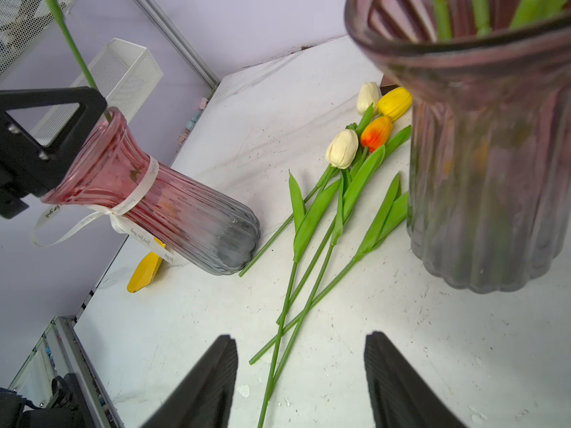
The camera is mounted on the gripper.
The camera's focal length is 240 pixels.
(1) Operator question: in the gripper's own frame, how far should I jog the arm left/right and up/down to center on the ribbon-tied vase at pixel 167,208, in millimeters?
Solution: It's 144 mm left and 28 mm down.
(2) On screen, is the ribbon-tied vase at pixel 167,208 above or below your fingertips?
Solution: In the frame, the ribbon-tied vase at pixel 167,208 is above the fingertips.
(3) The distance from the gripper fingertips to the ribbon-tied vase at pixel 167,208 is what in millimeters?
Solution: Distance is 226 mm.
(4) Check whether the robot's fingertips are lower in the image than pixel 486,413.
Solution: No.
